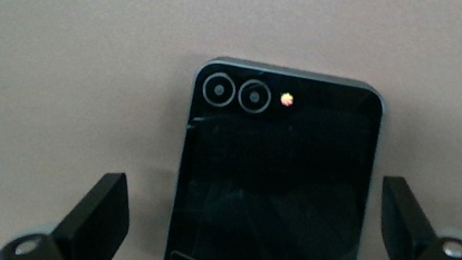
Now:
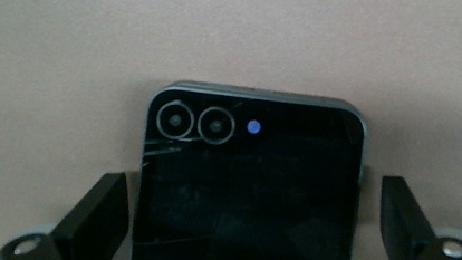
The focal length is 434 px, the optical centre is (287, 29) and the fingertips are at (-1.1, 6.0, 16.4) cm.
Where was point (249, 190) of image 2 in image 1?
[278, 156]
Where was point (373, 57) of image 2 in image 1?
[390, 45]
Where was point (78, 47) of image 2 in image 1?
[129, 21]
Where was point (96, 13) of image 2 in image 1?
out of view
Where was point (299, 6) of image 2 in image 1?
out of view
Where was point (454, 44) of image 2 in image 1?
out of view
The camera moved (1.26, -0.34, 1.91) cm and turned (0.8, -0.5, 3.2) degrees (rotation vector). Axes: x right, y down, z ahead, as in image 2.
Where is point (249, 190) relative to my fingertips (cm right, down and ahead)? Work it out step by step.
In image 1: (278, 156)
Lens distortion: small
Without the rotation = (278, 156) rotated by (-0.8, 0.5, -3.2) degrees = (289, 163)
Disparity in x = 289 - 249 = 40 px
Pixels from centre = 289 - 287 = 2 px
Depth = (focal length × move right - pixels from centre × move ahead) / disparity = (434 × 1.26 - 2 × 1.91) / 40 = (546.84 - 3.82) / 40 = 543.02 / 40 = 13.6 cm
Right of the camera = (x - centre x) × depth / focal length = (249 - 287) × 13.6 / 434 = -1.2 cm
Down from the camera = (y - centre y) × depth / focal length = (190 - 29) × 13.6 / 434 = 5.0 cm
Offset = (right, down, depth) - fingertips = (-1.2, 5.0, 13.6) - (-1.1, 6.0, 16.4) = (-0.1, -1.0, -2.8) cm
If I closed now, would that point be between the fingertips? maybe
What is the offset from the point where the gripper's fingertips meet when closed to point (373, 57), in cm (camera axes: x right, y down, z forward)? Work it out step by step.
In image 1: (390, 45)
Lens distortion: small
Without the rotation = (390, 45) rotated by (-0.8, 0.5, -3.2) degrees = (395, 45)
Disparity in x = 395 - 373 = 22 px
Pixels from centre = 395 - 287 = 108 px
Depth = (focal length × move right - pixels from centre × move ahead) / disparity = (434 × 1.26 - 108 × 1.91) / 22 = (546.84 - 206.28) / 22 = 340.56 / 22 = 15.5 cm
Right of the camera = (x - centre x) × depth / focal length = (373 - 287) × 15.5 / 434 = 3.1 cm
Down from the camera = (y - centre y) × depth / focal length = (57 - 29) × 15.5 / 434 = 1.0 cm
Offset = (right, down, depth) - fingertips = (3.1, 1.0, 15.5) - (-1.1, 6.0, 16.4) = (4.2, -5.0, -0.9) cm
If I closed now, would that point be between the fingertips? no
